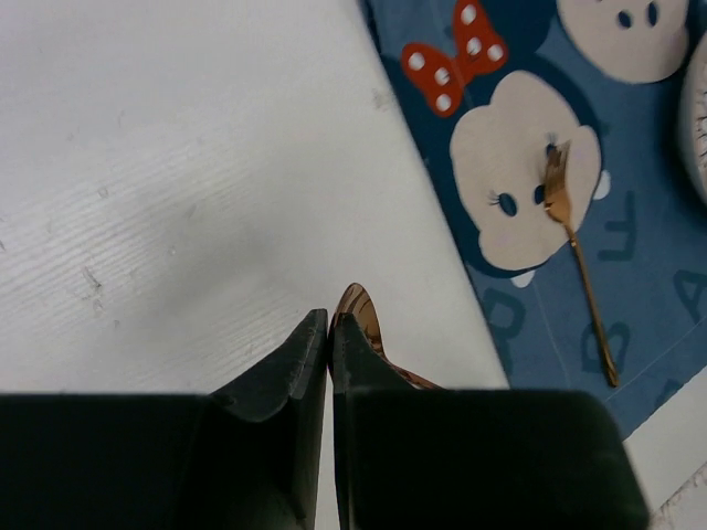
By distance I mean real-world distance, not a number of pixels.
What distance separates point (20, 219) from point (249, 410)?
200 mm

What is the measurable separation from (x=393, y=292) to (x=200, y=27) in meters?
0.184

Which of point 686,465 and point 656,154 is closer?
point 656,154

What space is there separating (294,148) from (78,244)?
122mm

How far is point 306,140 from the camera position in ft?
0.812

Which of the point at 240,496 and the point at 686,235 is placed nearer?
the point at 240,496

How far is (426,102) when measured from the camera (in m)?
0.271

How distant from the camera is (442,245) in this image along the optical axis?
28.7cm

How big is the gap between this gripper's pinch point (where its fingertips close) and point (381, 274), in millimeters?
127

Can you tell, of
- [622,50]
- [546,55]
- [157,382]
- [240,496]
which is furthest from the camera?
[622,50]

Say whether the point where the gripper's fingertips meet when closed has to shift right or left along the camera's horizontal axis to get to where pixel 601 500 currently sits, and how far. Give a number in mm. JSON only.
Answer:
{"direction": "right", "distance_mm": 23}

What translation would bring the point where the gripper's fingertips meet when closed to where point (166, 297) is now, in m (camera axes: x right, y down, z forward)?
(-0.092, -0.003, 0.080)

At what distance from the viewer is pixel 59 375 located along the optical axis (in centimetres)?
21.4

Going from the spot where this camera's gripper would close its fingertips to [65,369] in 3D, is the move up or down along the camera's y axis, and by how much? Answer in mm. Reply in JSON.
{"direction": "down", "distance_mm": 32}

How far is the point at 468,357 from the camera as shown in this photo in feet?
0.997

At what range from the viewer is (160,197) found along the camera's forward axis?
0.733 feet

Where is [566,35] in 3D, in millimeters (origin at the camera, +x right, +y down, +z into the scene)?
(156, -170, 307)

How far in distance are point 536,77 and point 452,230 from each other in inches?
4.97

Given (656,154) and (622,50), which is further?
(656,154)

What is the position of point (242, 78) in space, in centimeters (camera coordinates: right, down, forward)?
(-5.8, -10.4, 23.2)

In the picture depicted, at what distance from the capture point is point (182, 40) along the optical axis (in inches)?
8.63

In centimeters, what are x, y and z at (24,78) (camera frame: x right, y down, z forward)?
(-15.0, -8.9, 19.8)

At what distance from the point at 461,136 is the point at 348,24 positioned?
0.098 metres

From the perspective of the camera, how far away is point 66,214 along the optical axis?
209 mm

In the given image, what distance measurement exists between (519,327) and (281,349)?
255mm

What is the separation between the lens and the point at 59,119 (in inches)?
8.03

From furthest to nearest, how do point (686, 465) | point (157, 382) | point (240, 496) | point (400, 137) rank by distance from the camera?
point (686, 465)
point (400, 137)
point (157, 382)
point (240, 496)
